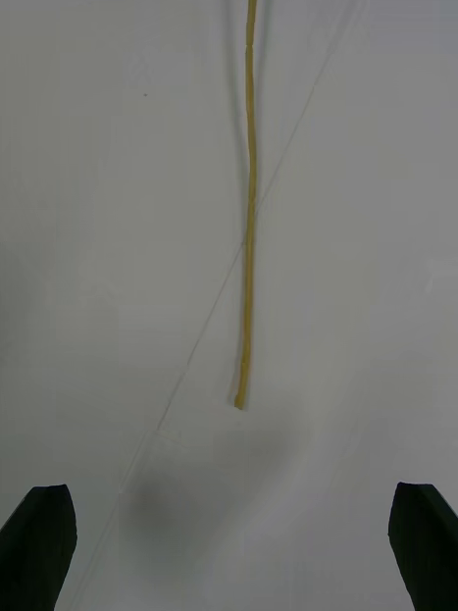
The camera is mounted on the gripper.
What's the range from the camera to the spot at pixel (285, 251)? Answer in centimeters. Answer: The spot at pixel (285, 251) has a depth from the camera of 14.0 centimeters.
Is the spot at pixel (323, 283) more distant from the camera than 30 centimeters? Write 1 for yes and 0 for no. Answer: 0
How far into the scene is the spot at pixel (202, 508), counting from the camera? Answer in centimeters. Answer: The estimated depth of the spot at pixel (202, 508) from the camera is 14.1 centimeters.
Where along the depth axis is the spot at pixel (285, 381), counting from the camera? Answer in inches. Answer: The z-distance from the camera to the spot at pixel (285, 381) is 5.6 inches.
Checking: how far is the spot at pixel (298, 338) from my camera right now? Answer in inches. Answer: Along the camera's viewing axis, the spot at pixel (298, 338) is 5.5 inches out.
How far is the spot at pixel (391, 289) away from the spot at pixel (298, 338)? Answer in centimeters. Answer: Taking depth into account, the spot at pixel (391, 289) and the spot at pixel (298, 338) are 3.9 centimeters apart.
